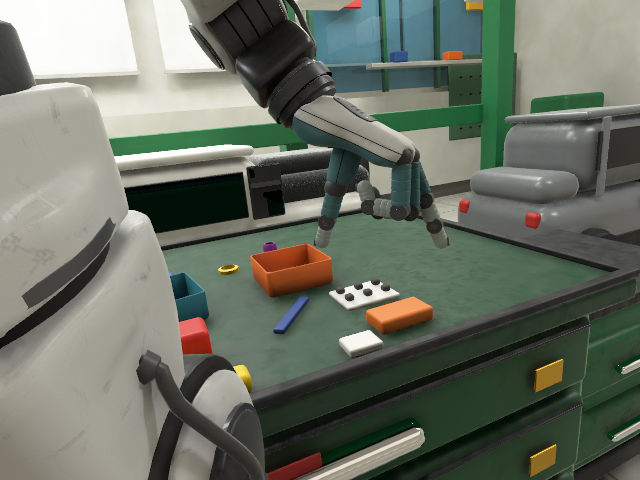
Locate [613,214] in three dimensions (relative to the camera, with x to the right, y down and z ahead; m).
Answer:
(1.846, -0.160, 2.564)

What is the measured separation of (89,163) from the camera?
12.3 centimetres

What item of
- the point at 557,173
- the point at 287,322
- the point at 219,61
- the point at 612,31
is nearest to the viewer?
the point at 219,61

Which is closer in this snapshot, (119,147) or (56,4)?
(119,147)

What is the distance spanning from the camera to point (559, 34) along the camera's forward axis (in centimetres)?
528.7

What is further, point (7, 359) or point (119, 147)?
point (119, 147)

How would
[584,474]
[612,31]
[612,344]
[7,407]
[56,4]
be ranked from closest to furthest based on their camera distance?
[7,407]
[612,344]
[584,474]
[56,4]
[612,31]

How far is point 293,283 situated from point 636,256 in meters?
1.31

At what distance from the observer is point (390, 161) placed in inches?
13.19

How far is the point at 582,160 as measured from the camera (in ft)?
8.27

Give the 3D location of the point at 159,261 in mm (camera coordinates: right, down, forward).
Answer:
(-61, 8, 155)

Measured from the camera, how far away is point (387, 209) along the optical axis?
0.35 metres

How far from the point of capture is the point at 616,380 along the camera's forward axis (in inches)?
47.25

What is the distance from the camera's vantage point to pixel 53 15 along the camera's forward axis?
3.69m

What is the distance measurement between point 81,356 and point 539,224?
2711 mm

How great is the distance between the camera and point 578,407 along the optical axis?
2.258 ft

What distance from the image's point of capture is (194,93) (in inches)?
173.55

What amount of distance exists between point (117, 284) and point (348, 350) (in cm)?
43.9

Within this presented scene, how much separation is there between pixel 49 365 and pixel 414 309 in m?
0.55

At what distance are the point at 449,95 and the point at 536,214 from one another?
11.557 feet

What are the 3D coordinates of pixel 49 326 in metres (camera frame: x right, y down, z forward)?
(-0.070, 0.022, 0.105)

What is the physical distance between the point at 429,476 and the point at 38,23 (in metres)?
4.67

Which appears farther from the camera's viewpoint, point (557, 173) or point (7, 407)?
point (557, 173)
